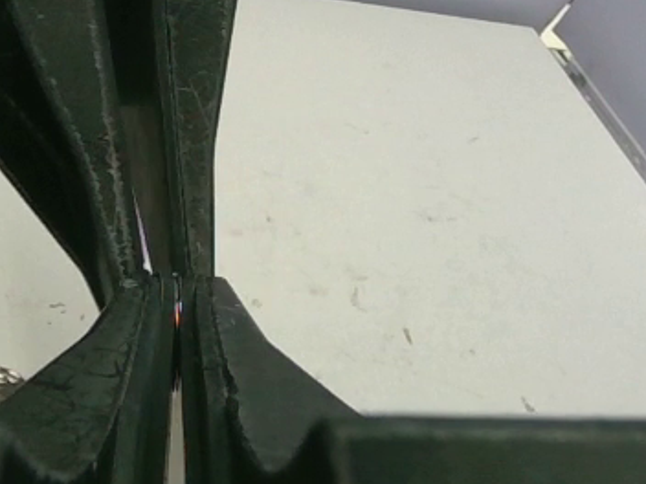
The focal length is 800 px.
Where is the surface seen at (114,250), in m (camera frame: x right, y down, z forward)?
(-0.039, 0.002, 0.146)

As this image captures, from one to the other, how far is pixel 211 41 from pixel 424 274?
475 mm

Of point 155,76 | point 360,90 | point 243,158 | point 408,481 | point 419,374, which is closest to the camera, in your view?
point 408,481

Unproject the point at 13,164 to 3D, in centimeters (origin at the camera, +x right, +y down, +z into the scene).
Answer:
(-7.2, -1.8, 17.6)

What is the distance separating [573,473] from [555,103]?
87.0cm

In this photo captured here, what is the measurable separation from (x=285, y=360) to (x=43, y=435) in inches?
1.44

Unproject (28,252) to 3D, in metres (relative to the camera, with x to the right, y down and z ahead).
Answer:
(-0.179, 0.007, 0.465)

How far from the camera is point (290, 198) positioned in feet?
1.962

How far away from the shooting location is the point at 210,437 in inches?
3.55

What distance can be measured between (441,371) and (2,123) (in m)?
0.426

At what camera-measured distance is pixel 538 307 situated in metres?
0.643

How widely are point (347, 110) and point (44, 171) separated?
21.42 inches

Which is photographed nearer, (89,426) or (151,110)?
(89,426)

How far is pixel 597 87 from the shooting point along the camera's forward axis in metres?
0.937

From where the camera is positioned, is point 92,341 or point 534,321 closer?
point 92,341

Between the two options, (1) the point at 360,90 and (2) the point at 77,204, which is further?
(1) the point at 360,90

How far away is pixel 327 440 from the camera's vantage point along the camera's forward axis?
0.136ft

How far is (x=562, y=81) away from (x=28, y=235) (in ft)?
2.082

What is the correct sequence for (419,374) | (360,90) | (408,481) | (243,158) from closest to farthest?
1. (408,481)
2. (419,374)
3. (243,158)
4. (360,90)

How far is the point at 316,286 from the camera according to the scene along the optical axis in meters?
0.554

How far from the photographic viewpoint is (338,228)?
60.1cm

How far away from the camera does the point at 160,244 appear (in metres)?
0.152

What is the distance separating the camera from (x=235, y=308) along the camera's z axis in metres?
0.127
